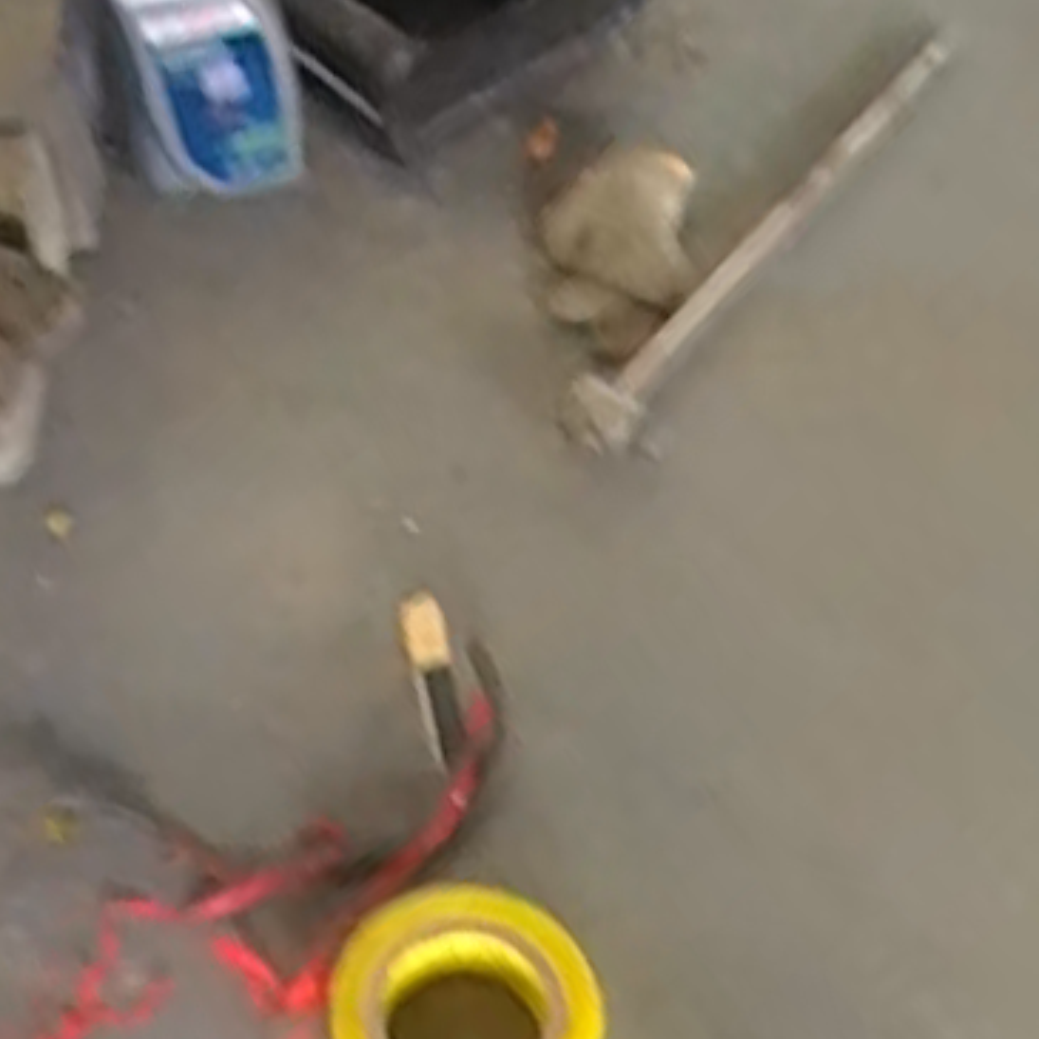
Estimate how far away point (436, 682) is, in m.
0.885
